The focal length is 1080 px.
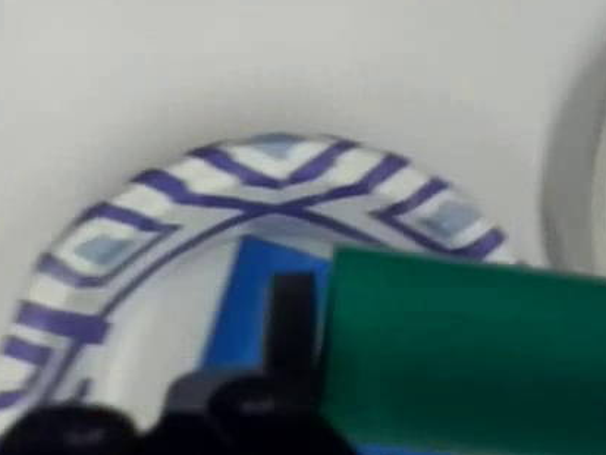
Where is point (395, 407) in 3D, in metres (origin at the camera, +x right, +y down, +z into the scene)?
(0.013, 0.026, 0.156)

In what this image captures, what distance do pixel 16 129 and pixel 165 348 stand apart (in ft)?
0.24

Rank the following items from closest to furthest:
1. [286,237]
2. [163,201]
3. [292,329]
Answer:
[292,329] → [163,201] → [286,237]

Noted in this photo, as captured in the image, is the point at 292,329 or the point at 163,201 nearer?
the point at 292,329

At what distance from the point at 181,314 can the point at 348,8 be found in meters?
0.10

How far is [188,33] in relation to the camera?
30.2 centimetres

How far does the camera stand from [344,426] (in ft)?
0.52

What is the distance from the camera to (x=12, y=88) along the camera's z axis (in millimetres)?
295

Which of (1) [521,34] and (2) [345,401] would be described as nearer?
(2) [345,401]

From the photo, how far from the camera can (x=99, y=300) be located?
27.4 cm

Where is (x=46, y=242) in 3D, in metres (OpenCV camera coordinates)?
(-0.071, 0.004, 0.298)

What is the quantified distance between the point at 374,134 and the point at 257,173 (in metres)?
0.06

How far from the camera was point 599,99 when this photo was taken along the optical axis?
32.1 cm

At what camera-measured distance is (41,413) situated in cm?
11.7

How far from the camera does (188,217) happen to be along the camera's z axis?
0.27 meters

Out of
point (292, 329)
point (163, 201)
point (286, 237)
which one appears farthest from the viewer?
point (286, 237)

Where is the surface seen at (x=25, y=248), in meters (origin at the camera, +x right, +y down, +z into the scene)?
(-0.076, 0.006, 0.297)

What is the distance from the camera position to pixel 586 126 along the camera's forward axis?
321mm

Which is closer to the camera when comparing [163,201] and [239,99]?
[163,201]

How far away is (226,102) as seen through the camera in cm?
30.4

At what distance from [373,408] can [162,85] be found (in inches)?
6.58

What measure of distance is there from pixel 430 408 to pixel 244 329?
0.12 m

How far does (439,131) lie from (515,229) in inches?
1.47
